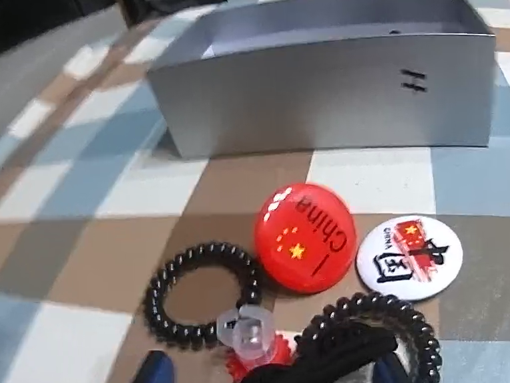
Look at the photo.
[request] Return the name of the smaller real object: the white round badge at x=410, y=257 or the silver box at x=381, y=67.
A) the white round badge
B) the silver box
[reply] A
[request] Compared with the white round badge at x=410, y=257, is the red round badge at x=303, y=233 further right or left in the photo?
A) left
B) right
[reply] A
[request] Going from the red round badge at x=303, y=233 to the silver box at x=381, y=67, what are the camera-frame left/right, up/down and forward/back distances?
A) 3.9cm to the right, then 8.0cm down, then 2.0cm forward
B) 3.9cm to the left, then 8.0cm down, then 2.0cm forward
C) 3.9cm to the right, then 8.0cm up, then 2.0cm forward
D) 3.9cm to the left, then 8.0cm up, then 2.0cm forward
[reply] C
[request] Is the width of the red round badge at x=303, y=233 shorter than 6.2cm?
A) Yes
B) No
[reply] A
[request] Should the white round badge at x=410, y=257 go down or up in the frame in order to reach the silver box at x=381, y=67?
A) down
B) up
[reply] B
